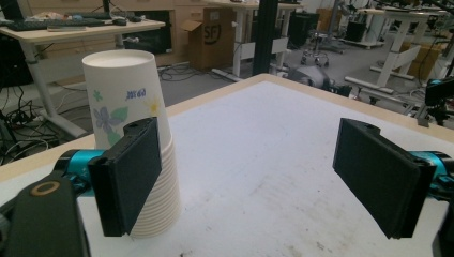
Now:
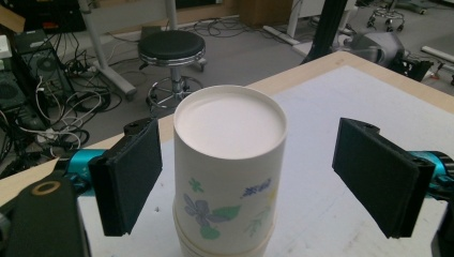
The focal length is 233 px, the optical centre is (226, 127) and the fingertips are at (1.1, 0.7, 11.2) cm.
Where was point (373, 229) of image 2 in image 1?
[274, 179]
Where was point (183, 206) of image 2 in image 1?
[95, 122]
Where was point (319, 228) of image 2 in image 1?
[232, 183]
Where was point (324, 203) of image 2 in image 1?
[238, 168]
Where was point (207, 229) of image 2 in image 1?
[111, 135]
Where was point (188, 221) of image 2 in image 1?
[101, 133]
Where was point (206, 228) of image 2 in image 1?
[111, 135]
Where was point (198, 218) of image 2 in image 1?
[104, 127]
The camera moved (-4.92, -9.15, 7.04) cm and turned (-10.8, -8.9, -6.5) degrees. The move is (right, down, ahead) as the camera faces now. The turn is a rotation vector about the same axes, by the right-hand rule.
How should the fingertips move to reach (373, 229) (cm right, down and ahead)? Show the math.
Same point in image 1: (274, 179)
Lens distortion: small
Without the rotation = (274, 179) rotated by (10.8, 8.9, 6.5) degrees = (308, 143)
Shift in y = 143 - 229 = -86 px
Pixels from centre = 143 - 127 = 16 px
Depth = (focal length × move down - pixels from centre × move ahead) / shift = (233 × (-9.15) - 16 × 7.04) / (-86) = (-2131.95 - 112.64) / (-86) = -2244.59 / (-86) = 26.1 cm
Right of the camera ≈ 16.7 cm
Down from the camera ≈ 11.6 cm
From the fingertips = (right, down, depth) - fingertips = (16.7, 11.6, 26.1) - (1.1, 0.7, 11.2) = (15.6, 10.9, 14.9) cm
Would the fingertips close on that exact spot? no
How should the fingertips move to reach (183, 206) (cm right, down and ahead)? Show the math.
Same point in image 1: (95, 122)
Lens distortion: small
Without the rotation = (95, 122) rotated by (10.8, 8.9, 6.5) degrees = (140, 67)
Shift in y = 67 - 206 = -139 px
Pixels from centre = 67 - 127 = -60 px
Depth = (focal length × move down - pixels from centre × move ahead) / shift = (233 × (-9.15) - (-60) × 7.04) / (-139) = (-2131.95 - (-422.4)) / (-139) = -1709.55 / (-139) = 12.3 cm
Right of the camera = (x - centre x) × depth / focal length = (183 - 226) × 12.3 / 233 = -2.3 cm
Down from the camera = (y - centre y) × depth / focal length = (206 - 127) × 12.3 / 233 = 4.2 cm
From the fingertips = (right, down, depth) - fingertips = (-2.3, 4.2, 12.3) - (1.1, 0.7, 11.2) = (-3.4, 3.5, 1.1) cm
Would the fingertips close on that exact spot? no
